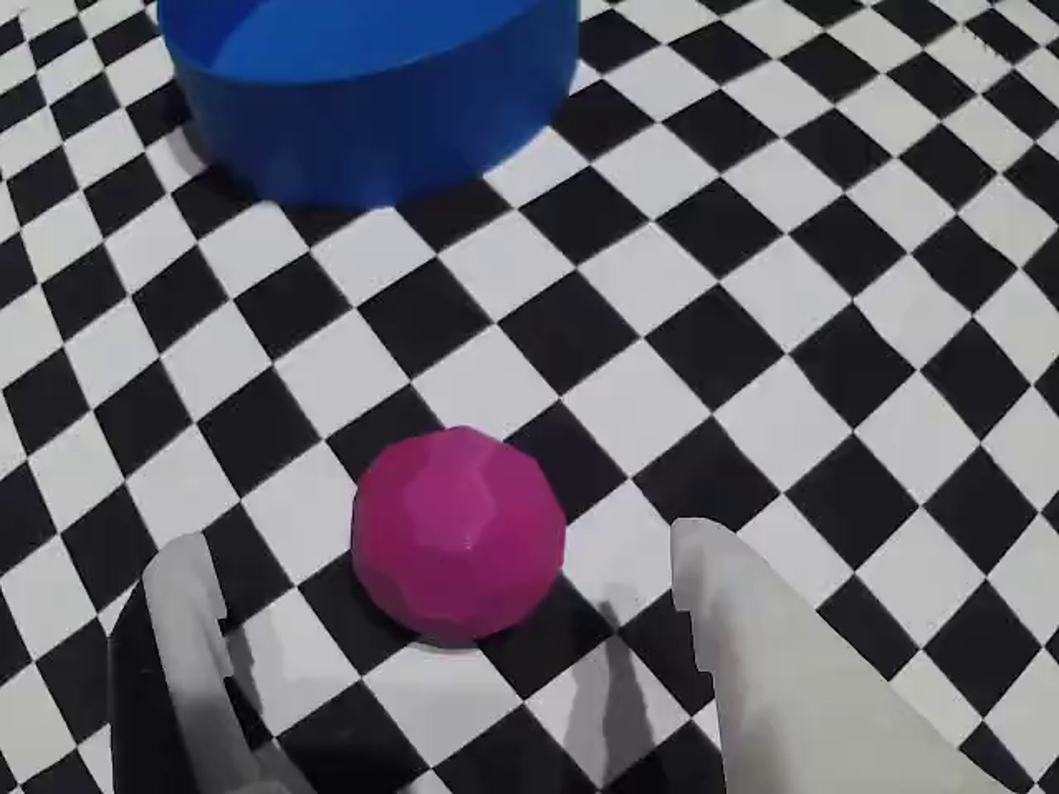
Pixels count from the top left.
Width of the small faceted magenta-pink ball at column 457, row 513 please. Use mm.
I'd put it at 33 mm.
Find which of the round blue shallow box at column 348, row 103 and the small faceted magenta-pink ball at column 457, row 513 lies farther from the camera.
The round blue shallow box is further away.
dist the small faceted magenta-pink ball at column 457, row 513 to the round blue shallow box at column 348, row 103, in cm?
About 8.2 cm.
